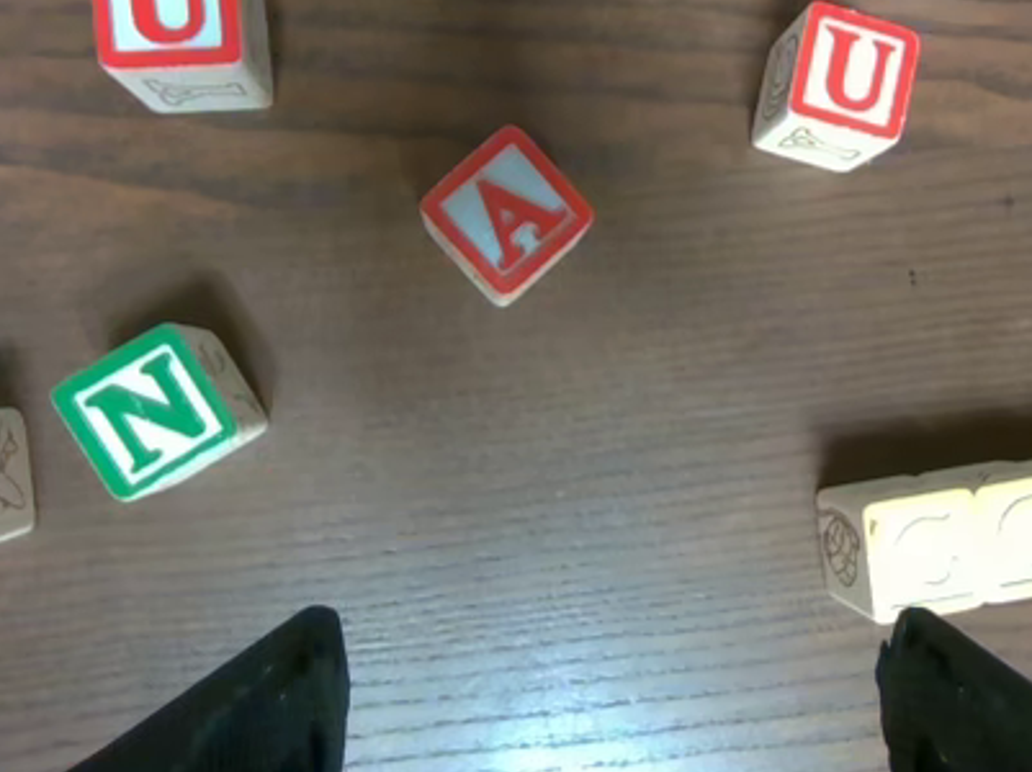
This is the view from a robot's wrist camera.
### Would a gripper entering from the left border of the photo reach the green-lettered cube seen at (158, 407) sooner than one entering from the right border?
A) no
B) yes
B)

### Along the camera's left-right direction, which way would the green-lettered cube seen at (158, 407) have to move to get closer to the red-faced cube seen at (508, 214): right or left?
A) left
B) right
B)

